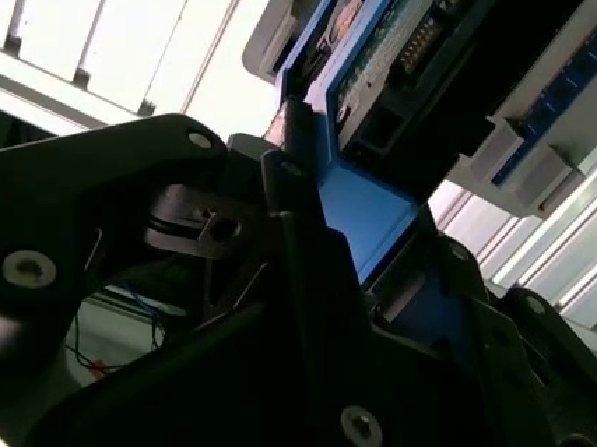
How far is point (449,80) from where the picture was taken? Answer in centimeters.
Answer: About 11.2 cm.
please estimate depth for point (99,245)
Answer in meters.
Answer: 0.094 m from the camera.
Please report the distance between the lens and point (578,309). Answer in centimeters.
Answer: It's roughly 40.3 cm from the lens.
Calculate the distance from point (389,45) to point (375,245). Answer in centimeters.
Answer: That's roughly 4.7 cm.
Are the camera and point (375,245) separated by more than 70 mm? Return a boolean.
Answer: true
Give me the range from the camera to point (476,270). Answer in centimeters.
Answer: Close to 11.9 cm.
